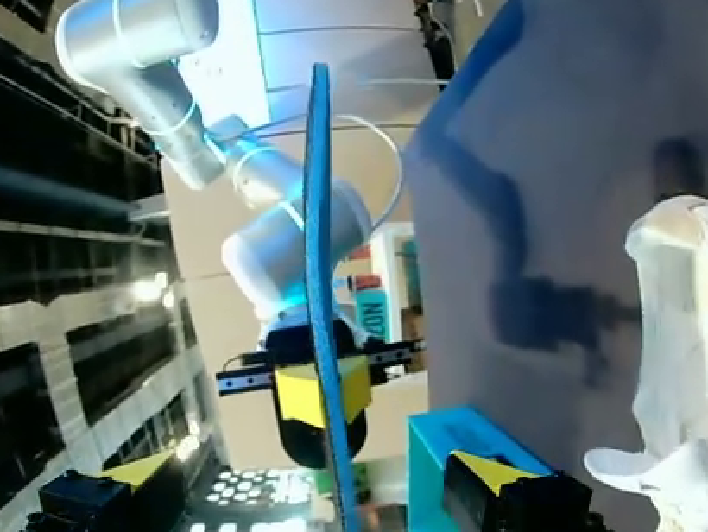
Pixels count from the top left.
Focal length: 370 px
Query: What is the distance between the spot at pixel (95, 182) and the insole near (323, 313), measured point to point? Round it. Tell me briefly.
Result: ~25 ft
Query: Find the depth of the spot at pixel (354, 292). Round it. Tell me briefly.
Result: Looks like 6 ft.
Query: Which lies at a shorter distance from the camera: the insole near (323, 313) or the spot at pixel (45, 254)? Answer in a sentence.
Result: The insole near (323, 313) is in front.
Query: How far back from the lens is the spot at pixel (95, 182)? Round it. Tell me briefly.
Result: Roughly 18 ft.
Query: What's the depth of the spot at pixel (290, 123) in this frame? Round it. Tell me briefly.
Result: 7 ft or so.
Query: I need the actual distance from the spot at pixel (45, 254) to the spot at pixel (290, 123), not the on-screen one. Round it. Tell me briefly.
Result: 17 ft
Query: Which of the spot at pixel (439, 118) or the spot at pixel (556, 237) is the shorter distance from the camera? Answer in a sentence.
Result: The nearer one is the spot at pixel (556, 237).
